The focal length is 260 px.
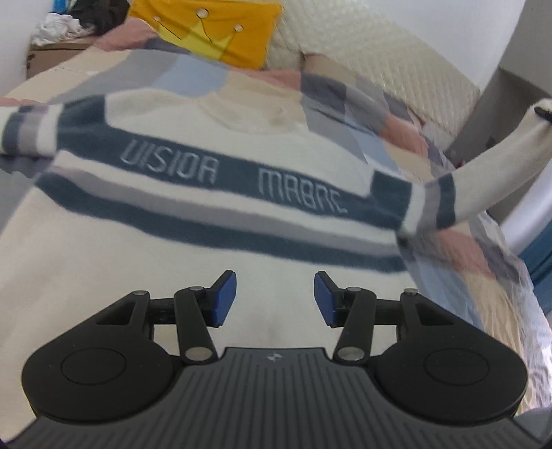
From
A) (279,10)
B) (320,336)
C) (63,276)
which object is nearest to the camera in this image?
(63,276)

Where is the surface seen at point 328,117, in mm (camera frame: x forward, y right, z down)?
(771, 168, -318)

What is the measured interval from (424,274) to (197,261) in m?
0.362

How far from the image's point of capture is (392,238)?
1.237 ft

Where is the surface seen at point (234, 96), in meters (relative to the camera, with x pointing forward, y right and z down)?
(0.618, -0.109, -0.315)

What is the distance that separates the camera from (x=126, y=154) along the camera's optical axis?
293 millimetres

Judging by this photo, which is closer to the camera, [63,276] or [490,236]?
[63,276]

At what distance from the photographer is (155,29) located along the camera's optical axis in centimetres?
71.5

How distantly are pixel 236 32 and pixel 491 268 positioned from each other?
117.6 centimetres

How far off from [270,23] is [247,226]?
96.1cm

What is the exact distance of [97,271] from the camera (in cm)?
17.2

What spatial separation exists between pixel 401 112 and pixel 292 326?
3.762 ft

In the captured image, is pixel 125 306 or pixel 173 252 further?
pixel 173 252

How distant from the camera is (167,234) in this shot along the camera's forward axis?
0.237 meters

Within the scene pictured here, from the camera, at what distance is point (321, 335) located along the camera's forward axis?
22.1 centimetres

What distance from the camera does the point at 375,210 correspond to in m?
0.403

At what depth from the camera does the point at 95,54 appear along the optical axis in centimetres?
53.3

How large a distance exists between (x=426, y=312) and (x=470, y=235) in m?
0.764

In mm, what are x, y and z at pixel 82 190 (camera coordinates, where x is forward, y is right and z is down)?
(214, -204, -28)

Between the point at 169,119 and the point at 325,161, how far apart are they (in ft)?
0.948

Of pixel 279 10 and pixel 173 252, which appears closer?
pixel 173 252

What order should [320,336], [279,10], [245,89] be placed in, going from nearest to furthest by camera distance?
[320,336], [245,89], [279,10]

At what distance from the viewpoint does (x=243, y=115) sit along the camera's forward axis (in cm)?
47.4
